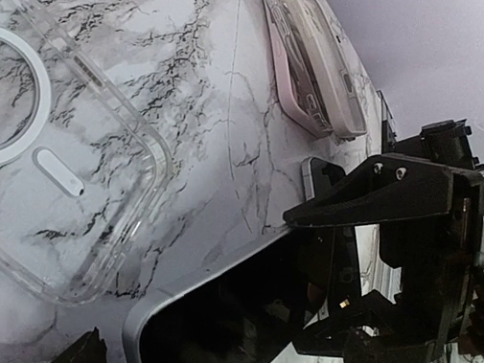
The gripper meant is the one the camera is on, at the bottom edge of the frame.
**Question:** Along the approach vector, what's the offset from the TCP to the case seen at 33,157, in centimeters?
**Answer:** Roughly 2.9 cm ahead of the tips.

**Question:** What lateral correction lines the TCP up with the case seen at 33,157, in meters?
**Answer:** Close to 0.065 m left.

